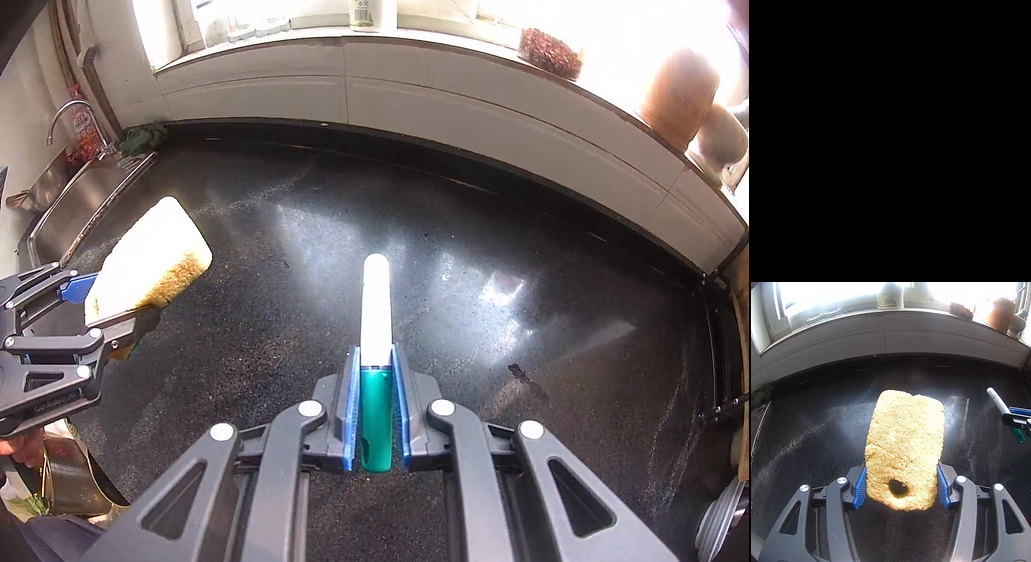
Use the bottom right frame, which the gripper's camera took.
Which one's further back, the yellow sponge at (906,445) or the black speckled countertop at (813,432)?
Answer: The black speckled countertop, it's more distant.
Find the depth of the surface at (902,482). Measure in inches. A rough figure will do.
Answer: It's about 3 in away.
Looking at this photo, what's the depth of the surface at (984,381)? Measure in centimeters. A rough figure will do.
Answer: I'd estimate 35 cm.
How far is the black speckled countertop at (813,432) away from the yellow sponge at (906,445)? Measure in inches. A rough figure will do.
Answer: 10 in
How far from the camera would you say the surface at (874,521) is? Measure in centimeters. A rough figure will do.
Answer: Looks like 17 cm.
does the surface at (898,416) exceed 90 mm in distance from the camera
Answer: yes
